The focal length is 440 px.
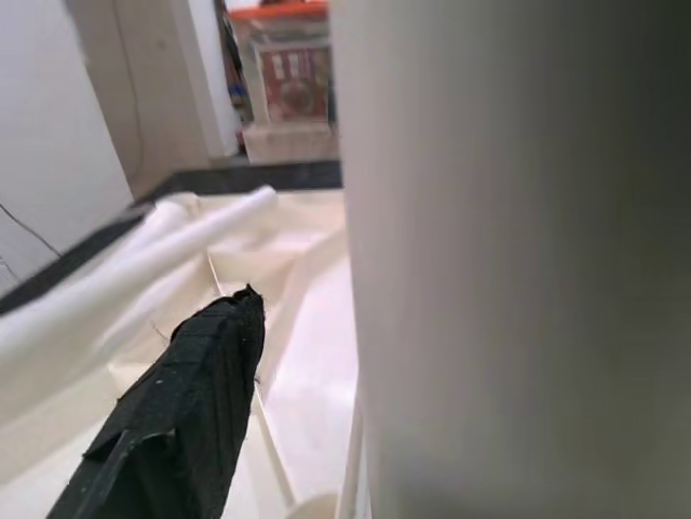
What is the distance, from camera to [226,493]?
76mm

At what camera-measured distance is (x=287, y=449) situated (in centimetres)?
22.2

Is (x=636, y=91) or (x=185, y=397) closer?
(x=636, y=91)

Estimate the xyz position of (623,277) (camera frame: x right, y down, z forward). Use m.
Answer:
(0.031, 0.002, 0.050)

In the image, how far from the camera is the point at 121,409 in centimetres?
6.6

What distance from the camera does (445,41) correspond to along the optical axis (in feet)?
0.16

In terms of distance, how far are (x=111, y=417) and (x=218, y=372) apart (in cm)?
1.7

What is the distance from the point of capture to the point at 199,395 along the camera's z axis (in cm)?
6.7

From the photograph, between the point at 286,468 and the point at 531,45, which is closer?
the point at 531,45

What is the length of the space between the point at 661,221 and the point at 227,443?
73 millimetres

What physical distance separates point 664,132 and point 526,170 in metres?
0.01

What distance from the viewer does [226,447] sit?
0.250 ft

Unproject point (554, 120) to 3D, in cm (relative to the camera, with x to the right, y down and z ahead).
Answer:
(2.1, -1.4, 4.5)

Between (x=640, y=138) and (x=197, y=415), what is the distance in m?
0.07

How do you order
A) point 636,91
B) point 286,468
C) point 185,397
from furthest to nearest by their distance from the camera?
point 286,468
point 185,397
point 636,91

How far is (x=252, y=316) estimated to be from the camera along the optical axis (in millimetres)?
97

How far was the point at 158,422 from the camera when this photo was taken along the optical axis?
0.201 ft
